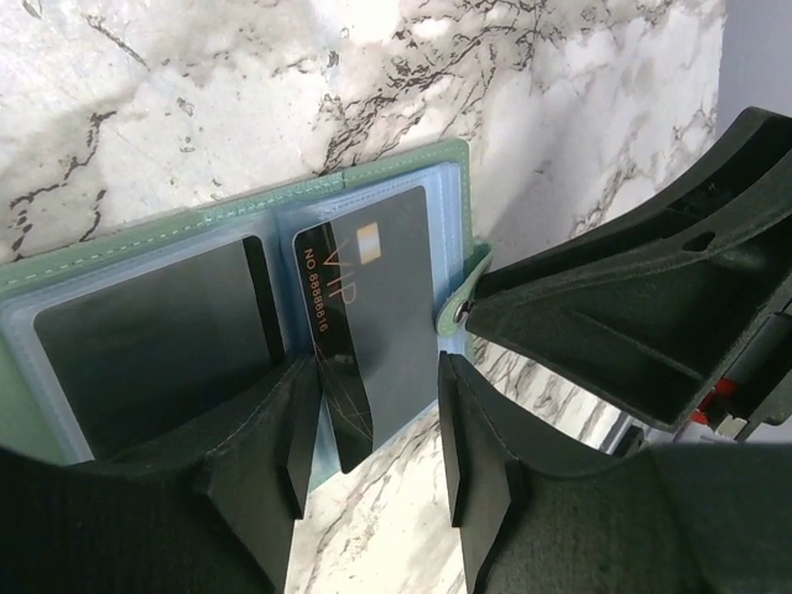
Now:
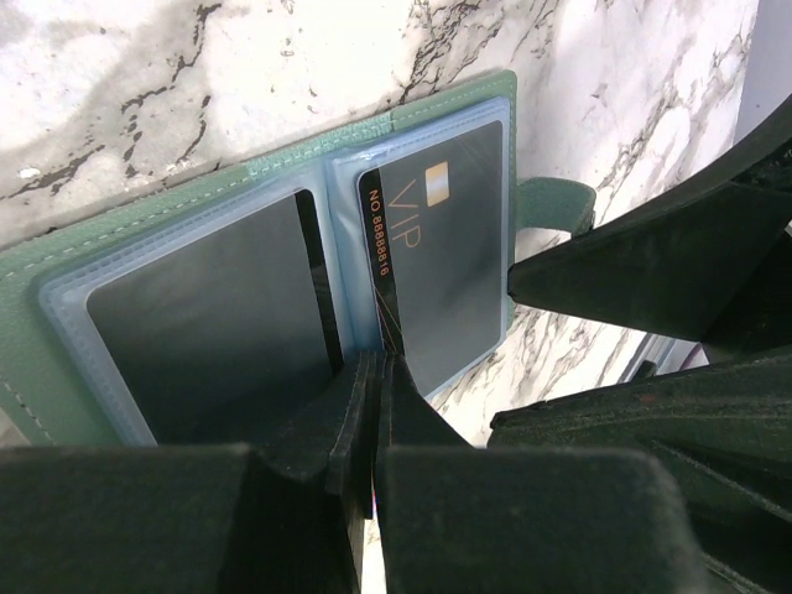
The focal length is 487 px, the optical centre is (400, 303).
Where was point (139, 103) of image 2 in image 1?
[29, 199]
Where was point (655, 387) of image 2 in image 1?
moved
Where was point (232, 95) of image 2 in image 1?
[128, 189]
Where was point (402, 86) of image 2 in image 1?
[315, 172]
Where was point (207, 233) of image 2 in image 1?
moved
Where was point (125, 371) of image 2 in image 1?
moved
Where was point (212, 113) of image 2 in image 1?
[107, 205]
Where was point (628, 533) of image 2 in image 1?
on the gripper
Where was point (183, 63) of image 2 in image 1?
[76, 163]
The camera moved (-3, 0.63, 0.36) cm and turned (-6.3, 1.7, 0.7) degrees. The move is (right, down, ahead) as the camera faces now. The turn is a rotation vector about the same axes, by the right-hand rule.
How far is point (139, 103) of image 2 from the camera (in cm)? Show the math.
Same point in image 1: (29, 199)
Lens distortion: small
Corrected for the turn = (29, 199) rotated by (6.3, -1.7, -0.7) degrees = (-8, 143)
Parallax in x = -8 - 139 = -147 px
Pixels from centre = -8 - 400 = -408 px
Depth = (focal length * move right - pixels from centre * move ahead) / parallax = (487 * (-3) - (-408) * 0.36) / (-147) = (-1461 - (-146.88)) / (-147) = -1314.12 / (-147) = 8.9 cm
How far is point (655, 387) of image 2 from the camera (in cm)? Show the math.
Same point in image 1: it moved, so can't triangulate
Depth by eye ≈ 10.7 cm
